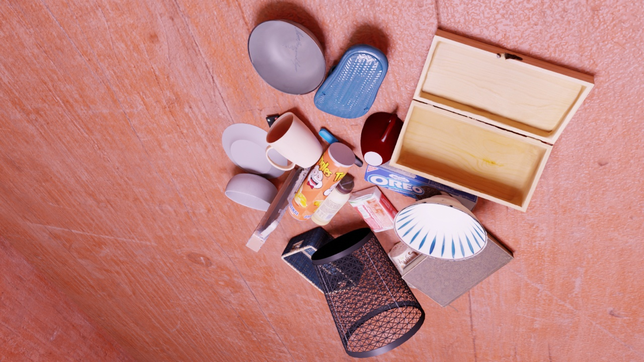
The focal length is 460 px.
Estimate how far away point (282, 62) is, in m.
0.803
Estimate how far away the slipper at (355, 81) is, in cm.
83.2
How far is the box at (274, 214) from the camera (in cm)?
102.4
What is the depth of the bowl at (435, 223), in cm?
90.4
